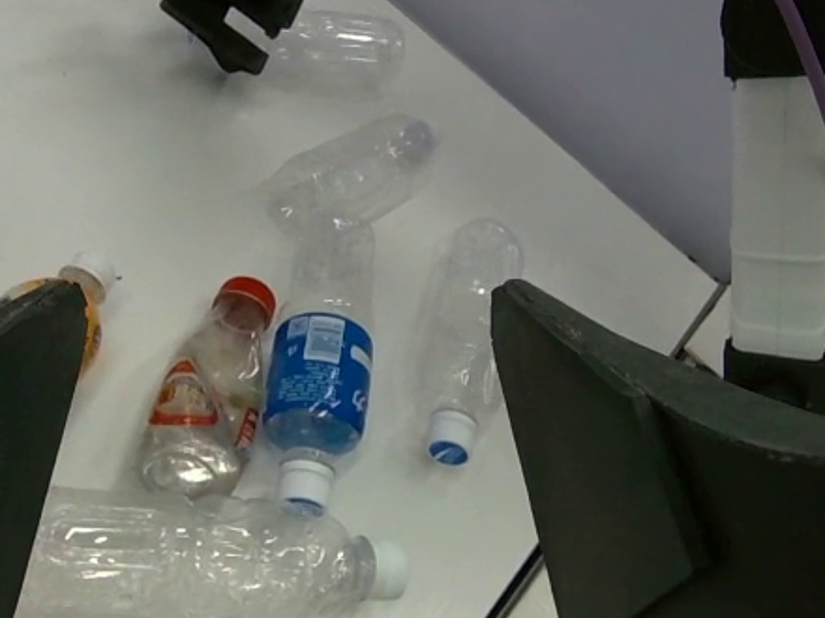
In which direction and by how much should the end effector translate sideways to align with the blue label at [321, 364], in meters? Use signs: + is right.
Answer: 0.009
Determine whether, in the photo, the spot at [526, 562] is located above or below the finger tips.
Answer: below
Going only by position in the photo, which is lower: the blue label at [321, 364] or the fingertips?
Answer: the blue label at [321, 364]
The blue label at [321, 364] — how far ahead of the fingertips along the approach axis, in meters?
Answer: 0.121
